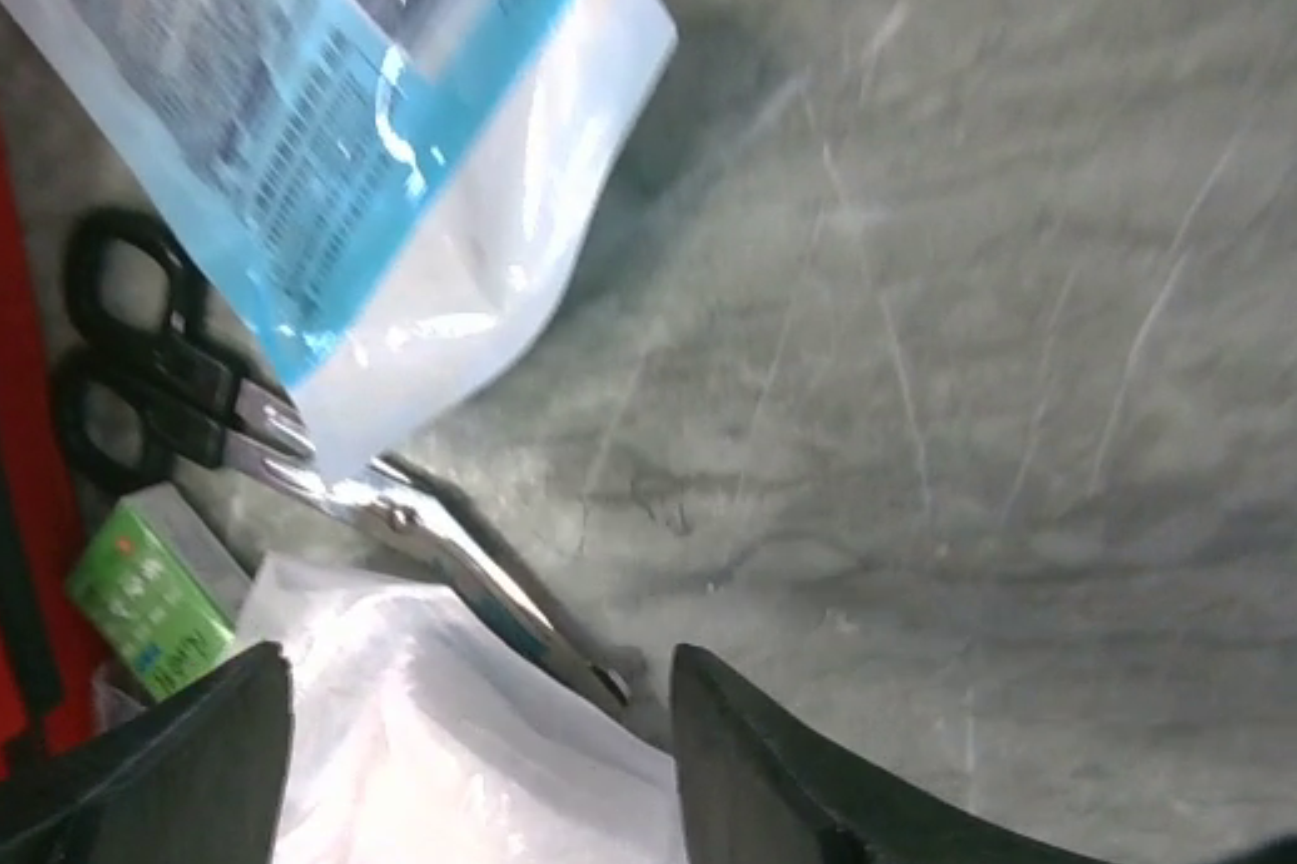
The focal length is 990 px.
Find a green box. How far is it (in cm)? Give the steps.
Pixel: (158, 584)
Edges: (103, 637), (218, 544)
Span in pixels = sqrt((218 - 103)**2 + (637 - 544)**2) = 148 px
Actual span ~ 3.4 cm
Distance = focal length * actual span / span in pixels = 990 * 3.4 / 148 = 22.7 cm
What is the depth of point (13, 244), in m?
0.21
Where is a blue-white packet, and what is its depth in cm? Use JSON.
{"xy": [376, 133], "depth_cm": 15.1}
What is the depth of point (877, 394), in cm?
15.5
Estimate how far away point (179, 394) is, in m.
0.21
